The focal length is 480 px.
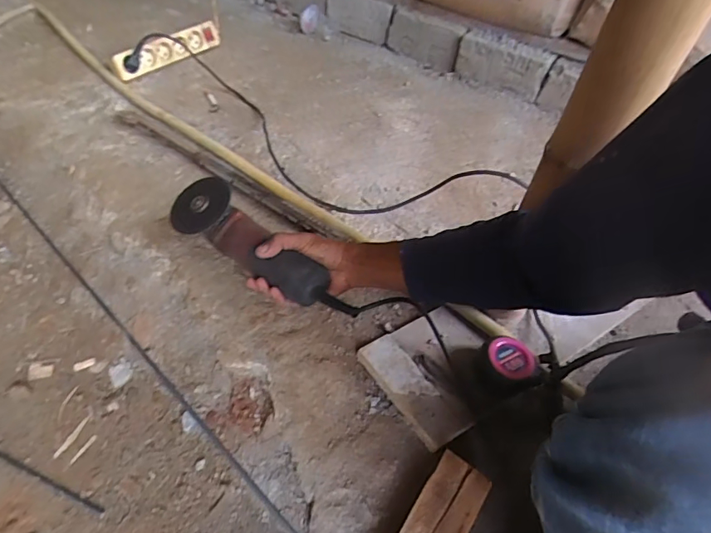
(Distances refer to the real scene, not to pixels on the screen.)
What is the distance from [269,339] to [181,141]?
0.484m

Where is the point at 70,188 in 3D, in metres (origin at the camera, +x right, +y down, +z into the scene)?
(-0.505, -0.137, 0.825)

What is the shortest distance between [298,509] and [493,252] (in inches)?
14.25

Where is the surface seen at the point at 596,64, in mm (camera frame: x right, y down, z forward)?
(197, -166, 409)

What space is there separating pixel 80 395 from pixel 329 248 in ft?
1.345

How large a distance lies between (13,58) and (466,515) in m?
1.273

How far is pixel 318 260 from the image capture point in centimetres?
62.5

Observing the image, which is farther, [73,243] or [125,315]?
[73,243]

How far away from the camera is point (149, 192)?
805mm

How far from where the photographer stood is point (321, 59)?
3.978ft

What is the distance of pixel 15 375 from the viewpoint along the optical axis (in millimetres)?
672

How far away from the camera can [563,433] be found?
8.94 inches

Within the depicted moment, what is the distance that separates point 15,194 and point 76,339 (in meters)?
0.343

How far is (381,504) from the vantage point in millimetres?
530

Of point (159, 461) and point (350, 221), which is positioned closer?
point (159, 461)

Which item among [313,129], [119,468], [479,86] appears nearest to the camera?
[119,468]

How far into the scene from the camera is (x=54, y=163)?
33.72 inches

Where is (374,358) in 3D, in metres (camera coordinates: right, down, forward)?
(0.023, 0.117, 0.617)

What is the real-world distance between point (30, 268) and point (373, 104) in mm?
743

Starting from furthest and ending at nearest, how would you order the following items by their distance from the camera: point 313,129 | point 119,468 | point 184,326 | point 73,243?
1. point 313,129
2. point 73,243
3. point 184,326
4. point 119,468

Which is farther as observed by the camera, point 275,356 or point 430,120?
point 430,120

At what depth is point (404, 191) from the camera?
2.870 ft

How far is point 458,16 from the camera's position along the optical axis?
3.529 feet
